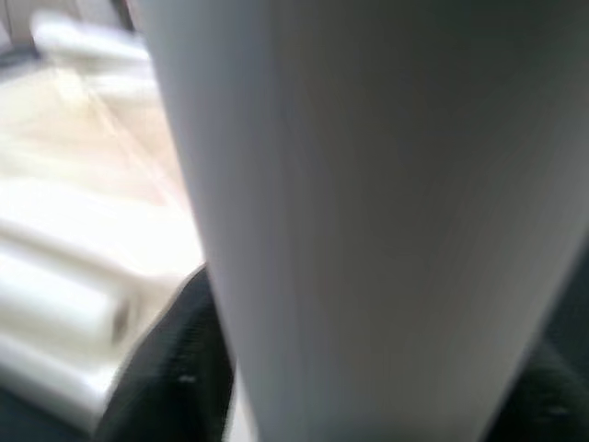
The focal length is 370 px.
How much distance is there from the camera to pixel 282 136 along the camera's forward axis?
4.5cm

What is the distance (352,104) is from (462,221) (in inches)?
0.80

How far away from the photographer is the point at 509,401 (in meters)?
0.062

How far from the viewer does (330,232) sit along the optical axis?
0.049m

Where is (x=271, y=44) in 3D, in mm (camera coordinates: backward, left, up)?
(-41, 3, 19)

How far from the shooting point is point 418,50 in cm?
3.9

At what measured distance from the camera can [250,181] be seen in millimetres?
50

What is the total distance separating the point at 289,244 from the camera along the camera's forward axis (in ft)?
0.171

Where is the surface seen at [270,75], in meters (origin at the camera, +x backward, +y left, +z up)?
(-0.042, 0.003, 0.016)

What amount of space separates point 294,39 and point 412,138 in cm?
1.7

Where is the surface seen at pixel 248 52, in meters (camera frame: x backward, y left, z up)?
(-0.042, 0.005, 0.019)

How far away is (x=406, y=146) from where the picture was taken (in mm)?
43

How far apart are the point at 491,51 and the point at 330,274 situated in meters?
0.033

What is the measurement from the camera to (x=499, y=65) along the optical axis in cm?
3.9

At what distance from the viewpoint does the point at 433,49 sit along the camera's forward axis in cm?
3.8

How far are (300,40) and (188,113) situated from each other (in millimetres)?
22

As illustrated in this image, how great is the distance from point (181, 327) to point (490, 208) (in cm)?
5.1
